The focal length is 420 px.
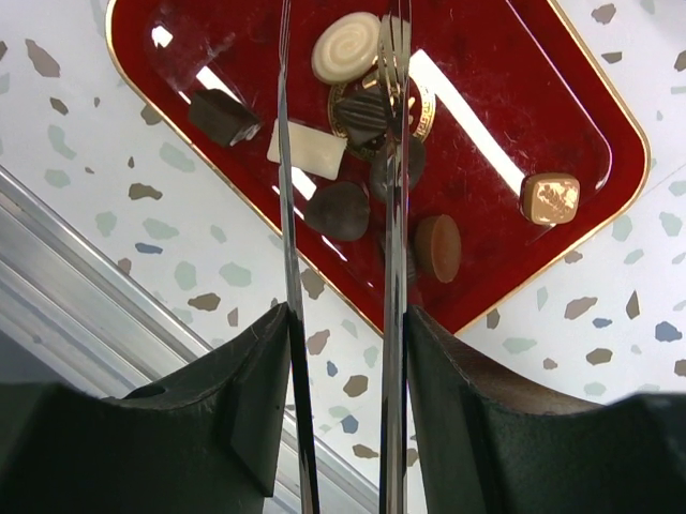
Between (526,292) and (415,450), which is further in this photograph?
(415,450)

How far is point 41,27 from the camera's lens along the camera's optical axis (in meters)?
0.211

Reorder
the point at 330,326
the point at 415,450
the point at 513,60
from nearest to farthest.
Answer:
the point at 513,60 < the point at 330,326 < the point at 415,450

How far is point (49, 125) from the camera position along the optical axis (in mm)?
227

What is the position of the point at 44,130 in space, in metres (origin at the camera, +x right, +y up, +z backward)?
(-0.168, 0.073, -0.228)

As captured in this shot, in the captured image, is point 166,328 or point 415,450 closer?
point 166,328

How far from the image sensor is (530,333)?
0.857 ft

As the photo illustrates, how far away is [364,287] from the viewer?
0.819ft

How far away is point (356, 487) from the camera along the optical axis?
30.8cm

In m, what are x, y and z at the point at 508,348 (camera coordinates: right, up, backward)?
(0.099, -0.054, -0.265)

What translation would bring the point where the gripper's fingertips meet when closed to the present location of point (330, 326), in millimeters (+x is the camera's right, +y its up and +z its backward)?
(-12, -21, -114)

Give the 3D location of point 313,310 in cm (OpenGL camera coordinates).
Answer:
(-2.3, -2.9, -26.0)

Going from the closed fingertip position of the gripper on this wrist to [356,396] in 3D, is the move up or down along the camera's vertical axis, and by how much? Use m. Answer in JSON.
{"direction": "down", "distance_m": 0.071}

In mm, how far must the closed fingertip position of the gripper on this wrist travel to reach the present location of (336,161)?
92

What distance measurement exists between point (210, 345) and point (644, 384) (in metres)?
0.283

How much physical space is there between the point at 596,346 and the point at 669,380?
57 mm

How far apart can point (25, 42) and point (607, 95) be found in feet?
0.950

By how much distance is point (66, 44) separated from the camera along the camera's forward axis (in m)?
0.213

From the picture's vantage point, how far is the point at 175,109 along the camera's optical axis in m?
0.209

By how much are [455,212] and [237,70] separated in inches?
5.38

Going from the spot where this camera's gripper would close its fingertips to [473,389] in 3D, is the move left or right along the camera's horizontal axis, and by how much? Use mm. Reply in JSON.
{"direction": "right", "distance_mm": 23}

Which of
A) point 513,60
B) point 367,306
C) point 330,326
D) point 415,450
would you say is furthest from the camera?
point 415,450

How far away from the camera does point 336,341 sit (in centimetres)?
26.7

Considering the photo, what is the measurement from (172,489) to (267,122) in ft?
0.643

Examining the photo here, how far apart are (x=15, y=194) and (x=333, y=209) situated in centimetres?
18.7

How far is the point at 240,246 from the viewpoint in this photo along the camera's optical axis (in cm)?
24.8

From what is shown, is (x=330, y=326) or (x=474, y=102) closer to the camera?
(x=474, y=102)
